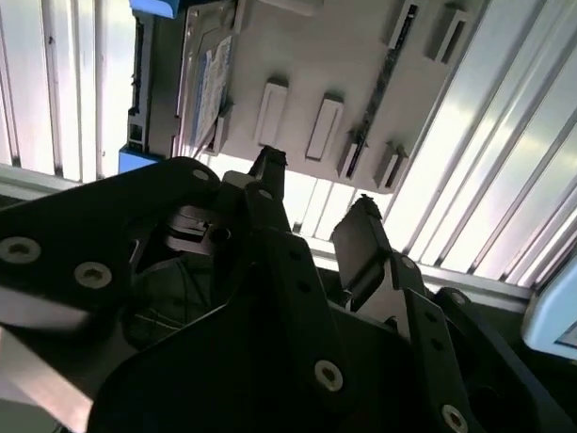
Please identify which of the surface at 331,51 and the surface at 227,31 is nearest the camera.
the surface at 227,31

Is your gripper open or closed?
My gripper is open, with a gap between its fingers.

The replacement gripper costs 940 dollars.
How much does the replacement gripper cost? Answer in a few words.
940 dollars

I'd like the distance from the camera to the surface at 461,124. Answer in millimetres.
323 mm

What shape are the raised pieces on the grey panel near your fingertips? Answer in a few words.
Long, narrow rectangles

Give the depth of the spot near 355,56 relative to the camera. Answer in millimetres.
289 mm

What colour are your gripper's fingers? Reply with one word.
Black

